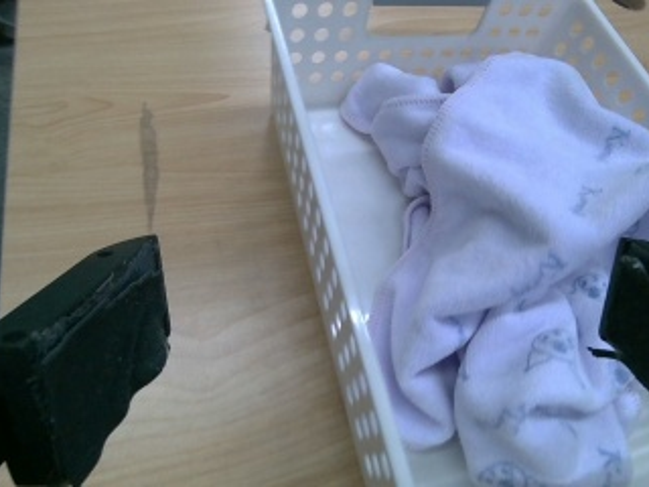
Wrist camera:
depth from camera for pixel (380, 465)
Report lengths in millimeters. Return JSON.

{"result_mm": 153}

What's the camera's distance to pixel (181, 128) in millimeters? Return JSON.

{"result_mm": 274}

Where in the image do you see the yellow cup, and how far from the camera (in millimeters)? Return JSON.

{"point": null, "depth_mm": null}

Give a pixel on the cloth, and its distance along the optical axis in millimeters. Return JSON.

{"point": [518, 252], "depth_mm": 185}

